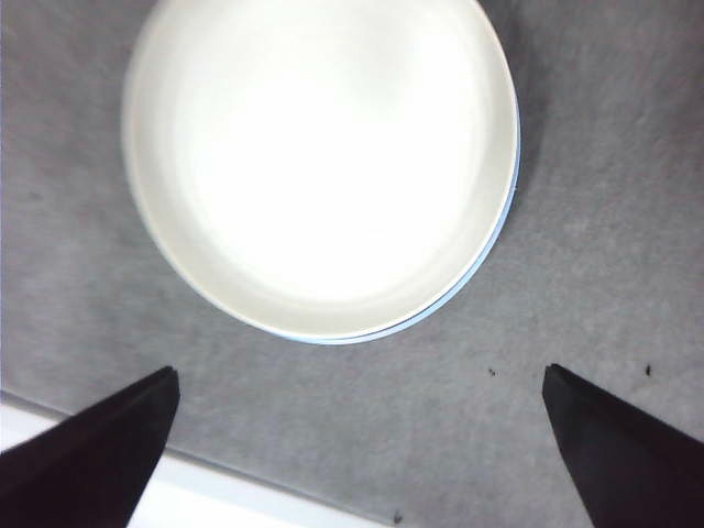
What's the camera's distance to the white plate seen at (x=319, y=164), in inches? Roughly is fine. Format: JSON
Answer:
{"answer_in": 11}
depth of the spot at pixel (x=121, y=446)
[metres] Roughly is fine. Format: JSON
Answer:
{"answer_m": 0.10}
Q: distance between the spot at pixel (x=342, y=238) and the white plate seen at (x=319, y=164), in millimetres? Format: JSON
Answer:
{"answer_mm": 43}
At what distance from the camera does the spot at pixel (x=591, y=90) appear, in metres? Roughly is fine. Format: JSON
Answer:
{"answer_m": 0.24}
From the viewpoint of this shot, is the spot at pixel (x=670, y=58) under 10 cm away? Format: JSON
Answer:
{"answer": false}
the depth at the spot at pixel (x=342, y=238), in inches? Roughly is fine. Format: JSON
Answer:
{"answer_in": 11}
